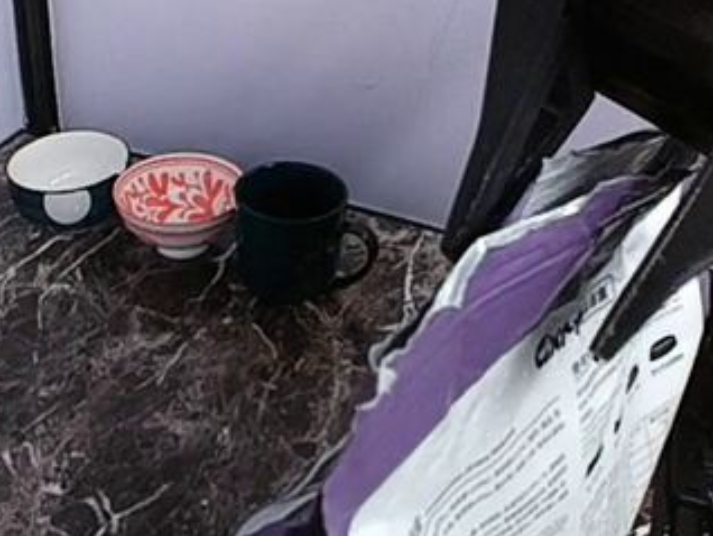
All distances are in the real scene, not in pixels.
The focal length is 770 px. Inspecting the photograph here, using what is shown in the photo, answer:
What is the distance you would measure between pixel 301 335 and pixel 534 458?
1.232 feet

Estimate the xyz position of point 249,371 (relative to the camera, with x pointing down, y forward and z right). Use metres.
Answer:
(0.075, 0.556, -0.078)

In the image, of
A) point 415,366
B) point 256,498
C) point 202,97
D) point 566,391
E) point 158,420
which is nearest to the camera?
point 415,366

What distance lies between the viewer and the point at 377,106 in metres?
0.76

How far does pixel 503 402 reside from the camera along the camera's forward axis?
211 mm

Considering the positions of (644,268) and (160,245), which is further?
(160,245)

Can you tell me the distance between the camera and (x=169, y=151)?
2.829 ft

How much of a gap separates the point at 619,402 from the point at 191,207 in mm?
487

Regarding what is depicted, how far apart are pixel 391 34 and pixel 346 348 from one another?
0.31 metres

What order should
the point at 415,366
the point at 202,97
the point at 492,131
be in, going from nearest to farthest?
the point at 415,366 < the point at 492,131 < the point at 202,97

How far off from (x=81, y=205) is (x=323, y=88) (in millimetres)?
272

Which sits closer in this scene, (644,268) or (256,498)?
(644,268)

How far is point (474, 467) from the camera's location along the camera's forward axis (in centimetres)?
20.7

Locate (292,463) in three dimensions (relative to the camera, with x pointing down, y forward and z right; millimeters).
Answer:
(127, 493, -42)

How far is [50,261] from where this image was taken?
63.7cm

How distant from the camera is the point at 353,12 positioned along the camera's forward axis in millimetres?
711

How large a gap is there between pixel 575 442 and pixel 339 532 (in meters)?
0.12

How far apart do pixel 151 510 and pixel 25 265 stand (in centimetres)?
28.5

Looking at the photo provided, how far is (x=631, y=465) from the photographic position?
31.3 centimetres

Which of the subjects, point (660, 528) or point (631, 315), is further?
point (660, 528)

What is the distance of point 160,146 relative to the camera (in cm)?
86.5

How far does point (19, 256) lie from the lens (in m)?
0.64

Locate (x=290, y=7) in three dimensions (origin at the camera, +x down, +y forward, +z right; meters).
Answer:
(-0.256, 0.727, -0.063)
